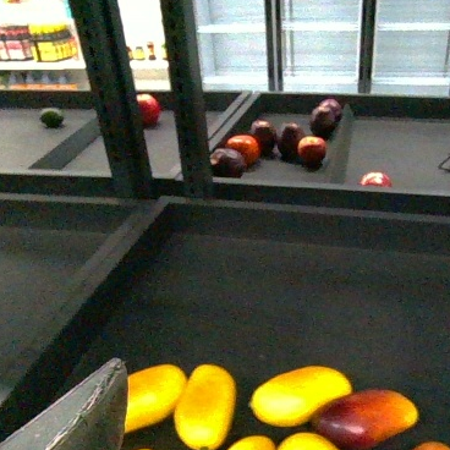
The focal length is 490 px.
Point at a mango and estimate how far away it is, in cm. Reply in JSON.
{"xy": [290, 396], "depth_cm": 54.3}
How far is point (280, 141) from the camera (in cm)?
123.8
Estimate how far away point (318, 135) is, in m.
1.418
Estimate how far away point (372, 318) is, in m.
0.735
